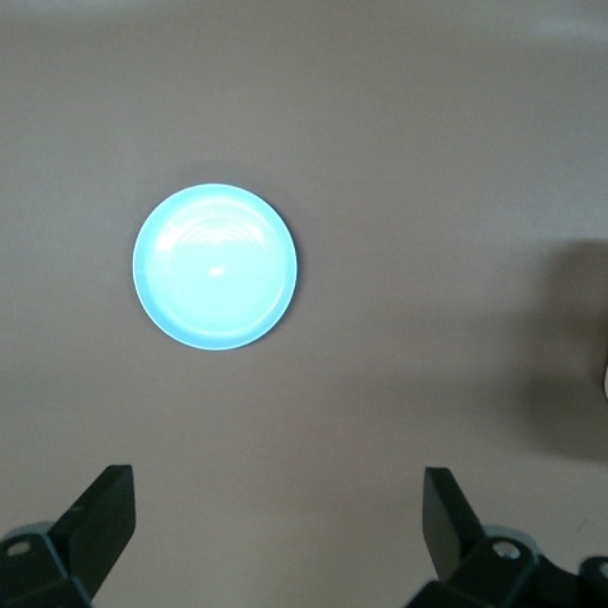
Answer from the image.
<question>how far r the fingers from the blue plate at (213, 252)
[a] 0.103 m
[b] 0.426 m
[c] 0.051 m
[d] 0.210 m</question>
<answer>b</answer>
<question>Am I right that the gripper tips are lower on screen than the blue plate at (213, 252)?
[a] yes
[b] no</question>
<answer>a</answer>
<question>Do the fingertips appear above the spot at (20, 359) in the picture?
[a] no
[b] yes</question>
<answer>a</answer>
